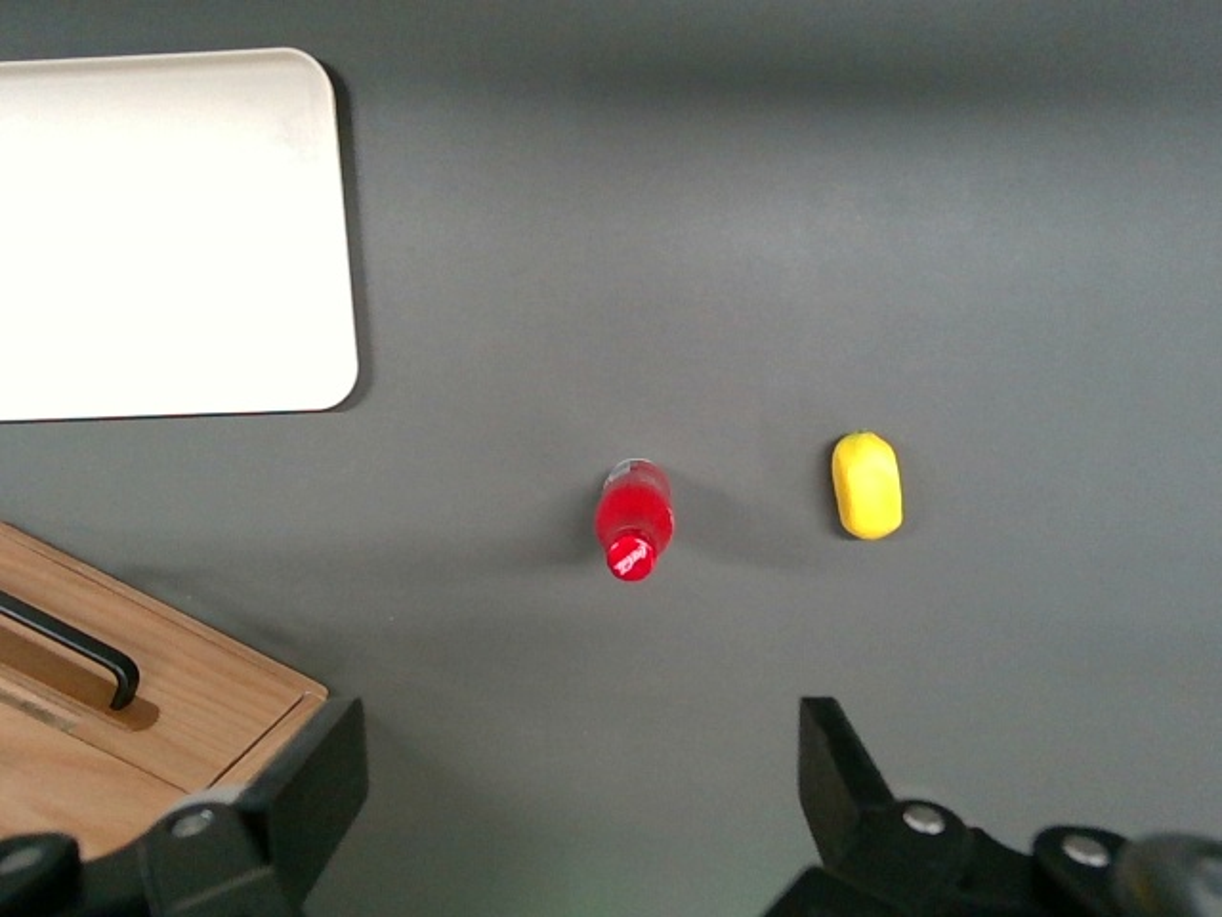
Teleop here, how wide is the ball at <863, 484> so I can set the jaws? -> approximately 4.9 centimeters
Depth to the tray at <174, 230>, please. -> approximately 56.7 centimeters
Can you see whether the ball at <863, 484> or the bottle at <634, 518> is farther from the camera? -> the ball
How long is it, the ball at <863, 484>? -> approximately 8.0 centimeters
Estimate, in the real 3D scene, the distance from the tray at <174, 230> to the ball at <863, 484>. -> approximately 56.2 centimeters
